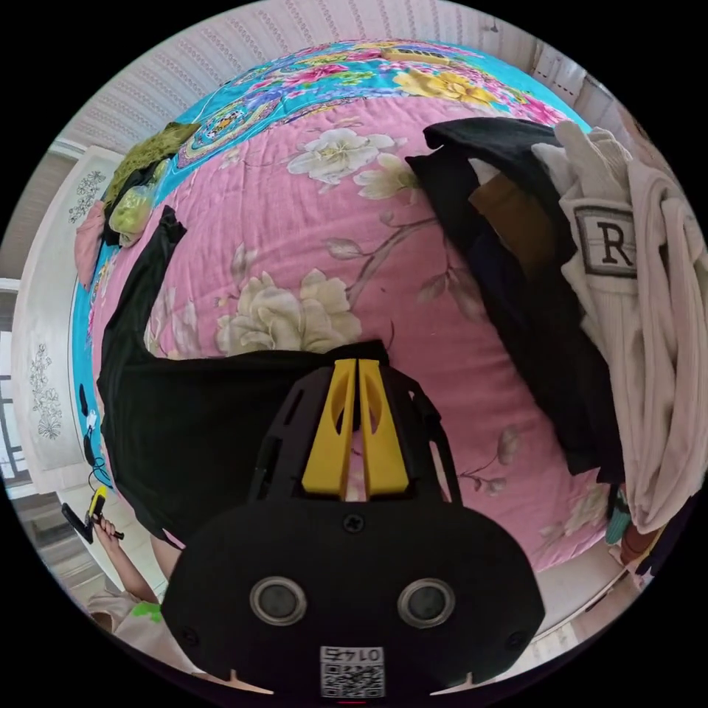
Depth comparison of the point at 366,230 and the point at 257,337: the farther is the point at 257,337.
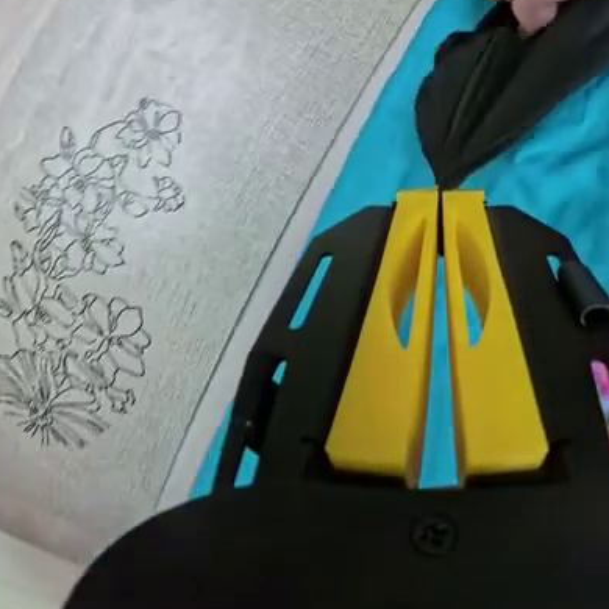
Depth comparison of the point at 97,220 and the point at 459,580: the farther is the point at 97,220.
